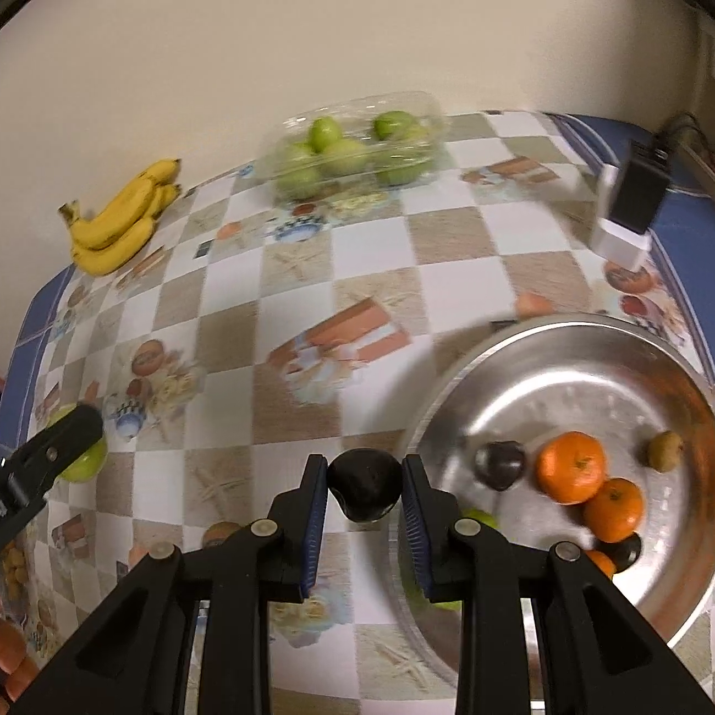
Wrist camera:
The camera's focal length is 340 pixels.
Prompt: Is the steel tray located at x=553, y=386 or is the dark plum located at x=365, y=482 the farther one from the camera?
a: the dark plum
b: the steel tray
Response: b

Prompt: the dark plum located at x=365, y=482 how wide
a: 1.4 centimeters
b: 4.8 centimeters
c: 2.6 centimeters
Response: c

